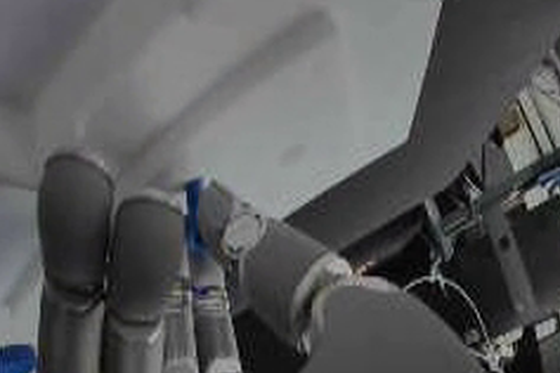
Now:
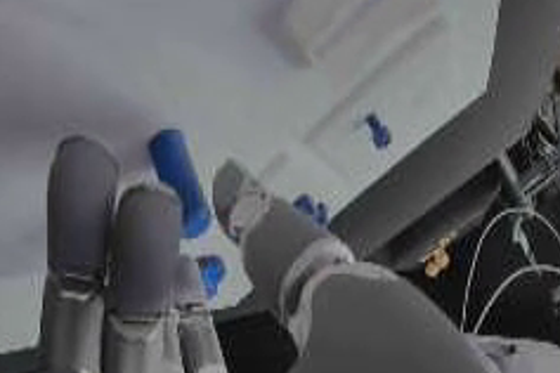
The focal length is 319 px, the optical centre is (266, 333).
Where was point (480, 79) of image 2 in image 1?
[400, 124]
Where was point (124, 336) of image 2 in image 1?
moved
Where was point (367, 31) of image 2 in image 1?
[136, 42]
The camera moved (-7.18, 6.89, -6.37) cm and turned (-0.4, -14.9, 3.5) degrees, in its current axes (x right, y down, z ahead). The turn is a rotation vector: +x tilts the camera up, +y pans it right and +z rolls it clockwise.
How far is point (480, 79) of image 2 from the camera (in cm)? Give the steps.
In image 1: (400, 124)
Lens distortion: too large to triangulate
Depth ~ 22.3 cm
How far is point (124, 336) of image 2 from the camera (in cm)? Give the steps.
In image 1: it moved, so can't triangulate
Depth ~ 8.2 cm
